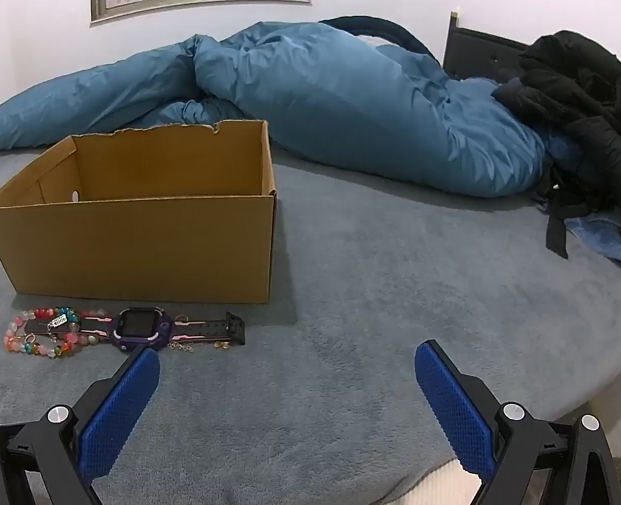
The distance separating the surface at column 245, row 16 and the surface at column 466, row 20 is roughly 127.2 cm.
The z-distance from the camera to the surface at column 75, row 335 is 21.4 cm.
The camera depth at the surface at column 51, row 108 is 52.8 cm.
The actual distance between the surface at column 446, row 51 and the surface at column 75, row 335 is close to 180.7 cm.
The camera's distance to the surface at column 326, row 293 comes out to 30.8 cm.
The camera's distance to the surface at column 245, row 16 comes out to 149.0 cm.
